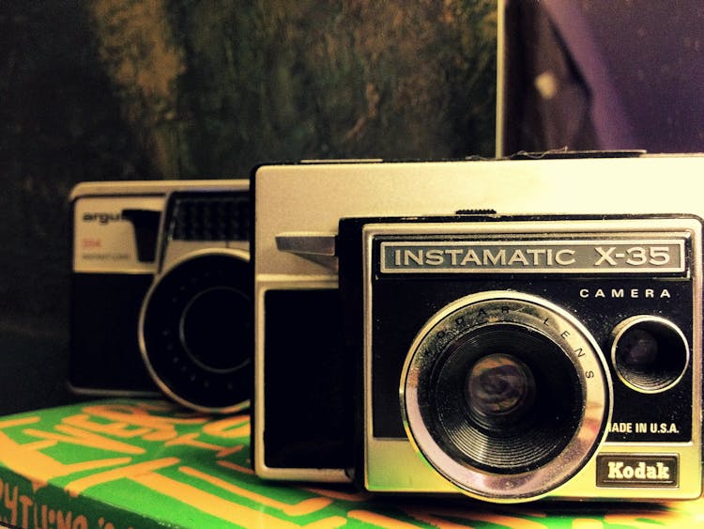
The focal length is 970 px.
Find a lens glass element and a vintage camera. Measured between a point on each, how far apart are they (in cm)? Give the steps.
Lens glass element: at (499, 389), depth ≈ 19.9 cm
Vintage camera: at (162, 292), depth ≈ 26.6 cm
Gap in the image plane ≈ 8.4 cm
Depth gap = 26.6 - 19.9 = 6.7 cm
Distance = √(gap in the image plane² + depth gap²) = √(8.4² + 6.7²) = 10.7 cm
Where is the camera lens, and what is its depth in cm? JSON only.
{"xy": [505, 395], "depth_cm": 19.8}
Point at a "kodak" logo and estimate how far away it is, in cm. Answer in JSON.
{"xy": [637, 470], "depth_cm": 19.0}
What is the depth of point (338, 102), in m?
0.31
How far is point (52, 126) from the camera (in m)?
0.32
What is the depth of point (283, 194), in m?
0.21
